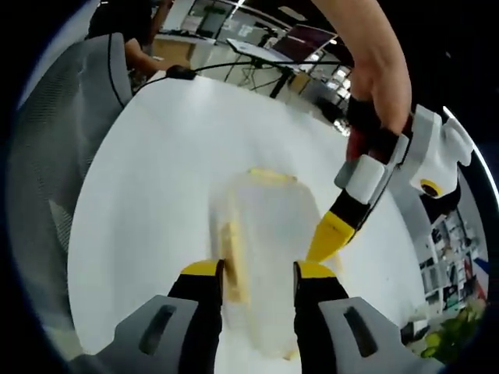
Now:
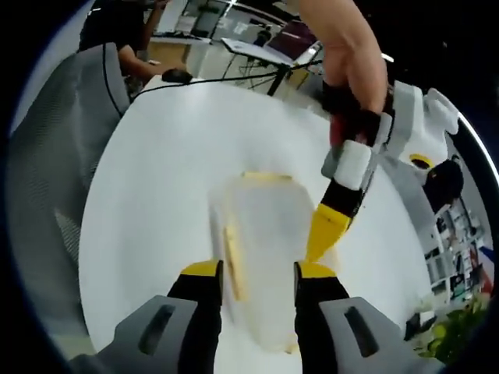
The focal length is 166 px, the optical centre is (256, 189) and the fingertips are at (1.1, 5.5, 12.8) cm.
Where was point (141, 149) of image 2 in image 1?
[141, 141]
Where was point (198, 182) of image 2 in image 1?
[199, 179]
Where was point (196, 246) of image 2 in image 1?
[194, 246]
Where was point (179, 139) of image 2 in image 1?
[182, 134]
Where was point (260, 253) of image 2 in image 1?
[261, 253]
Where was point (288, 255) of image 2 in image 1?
[289, 257]
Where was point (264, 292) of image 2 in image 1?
[264, 294]
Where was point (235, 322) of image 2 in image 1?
[233, 326]
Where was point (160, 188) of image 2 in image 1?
[159, 183]
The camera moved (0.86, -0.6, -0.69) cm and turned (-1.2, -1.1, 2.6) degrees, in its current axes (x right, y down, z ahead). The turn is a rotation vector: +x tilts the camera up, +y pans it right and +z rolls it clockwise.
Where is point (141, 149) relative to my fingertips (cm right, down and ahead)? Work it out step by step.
In image 1: (141, 141)
Lens distortion: too large to triangulate
Depth ≈ 21.3 cm
Right of the camera ≈ -18.5 cm
Down from the camera ≈ -6.4 cm
From the fingertips = (right, down, depth) - fingertips = (-18.5, -6.4, 21.3) - (1.1, 5.5, 12.8) = (-19.6, -11.9, 8.5) cm
Between the fingers? no
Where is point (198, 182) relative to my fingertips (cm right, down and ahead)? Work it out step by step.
In image 1: (199, 179)
Lens distortion: small
Without the rotation = (199, 179) rotated by (1.2, 1.1, -2.6) degrees = (202, 178)
Disparity in x = 202 - 198 = 4 px, too small to triangulate
Depth ≈ 22.7 cm
Right of the camera ≈ -8.4 cm
Down from the camera ≈ -1.0 cm
From the fingertips = (right, down, depth) - fingertips = (-8.4, -1.0, 22.7) - (1.1, 5.5, 12.8) = (-9.5, -6.5, 9.9) cm
Between the fingers? no
